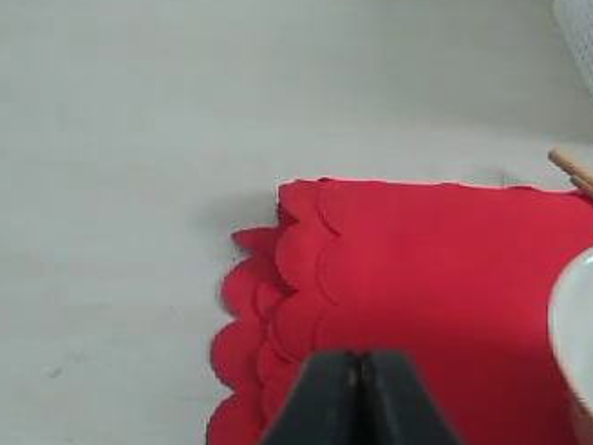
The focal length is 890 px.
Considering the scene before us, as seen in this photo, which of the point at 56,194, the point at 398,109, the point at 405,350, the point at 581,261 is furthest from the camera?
the point at 398,109

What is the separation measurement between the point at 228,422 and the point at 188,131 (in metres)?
0.19

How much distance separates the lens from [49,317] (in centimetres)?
36.5

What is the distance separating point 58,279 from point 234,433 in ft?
0.36

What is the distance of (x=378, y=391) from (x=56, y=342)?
27.4 centimetres

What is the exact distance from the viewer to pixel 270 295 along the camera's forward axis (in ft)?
1.23

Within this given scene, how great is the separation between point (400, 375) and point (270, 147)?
367 mm

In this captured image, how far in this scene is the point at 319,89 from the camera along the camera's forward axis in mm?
519

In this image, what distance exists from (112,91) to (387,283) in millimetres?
211

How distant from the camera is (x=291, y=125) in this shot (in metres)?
0.49

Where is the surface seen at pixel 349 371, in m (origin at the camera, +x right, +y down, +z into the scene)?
(0.007, 0.018, 0.109)

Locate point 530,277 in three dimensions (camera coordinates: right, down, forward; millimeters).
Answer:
(103, 24, 388)

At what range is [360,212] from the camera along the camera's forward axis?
414mm

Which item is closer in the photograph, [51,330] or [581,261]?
[581,261]

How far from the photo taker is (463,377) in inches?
13.51

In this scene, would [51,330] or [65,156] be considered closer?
[51,330]

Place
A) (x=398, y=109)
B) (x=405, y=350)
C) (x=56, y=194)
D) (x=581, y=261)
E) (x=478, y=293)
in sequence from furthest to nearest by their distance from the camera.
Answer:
1. (x=398, y=109)
2. (x=56, y=194)
3. (x=478, y=293)
4. (x=405, y=350)
5. (x=581, y=261)

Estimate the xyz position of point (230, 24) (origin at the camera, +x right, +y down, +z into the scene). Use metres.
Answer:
(-0.043, -0.129, 0.576)

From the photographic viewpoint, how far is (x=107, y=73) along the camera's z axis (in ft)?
1.70

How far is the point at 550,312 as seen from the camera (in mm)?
303

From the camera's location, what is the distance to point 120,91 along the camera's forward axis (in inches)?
19.75

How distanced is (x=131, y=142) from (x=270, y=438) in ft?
1.26

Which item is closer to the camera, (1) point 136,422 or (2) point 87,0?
(1) point 136,422
